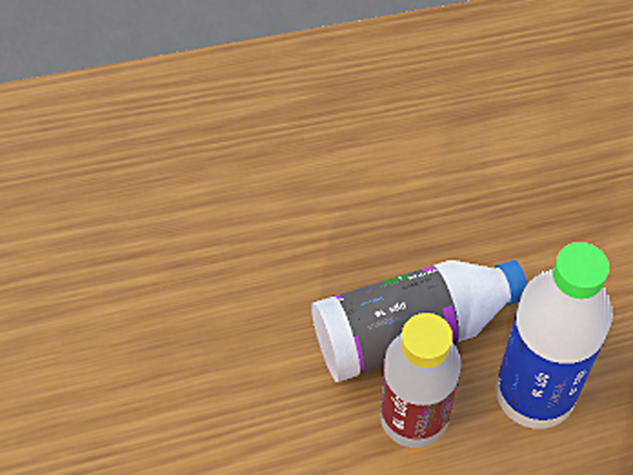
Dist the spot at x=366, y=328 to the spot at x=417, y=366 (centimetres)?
8
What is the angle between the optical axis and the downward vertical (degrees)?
32
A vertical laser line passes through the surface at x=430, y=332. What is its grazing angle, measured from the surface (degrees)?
90
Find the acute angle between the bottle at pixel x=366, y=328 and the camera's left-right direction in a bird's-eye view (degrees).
19
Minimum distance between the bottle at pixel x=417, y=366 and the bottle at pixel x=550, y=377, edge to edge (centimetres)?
4
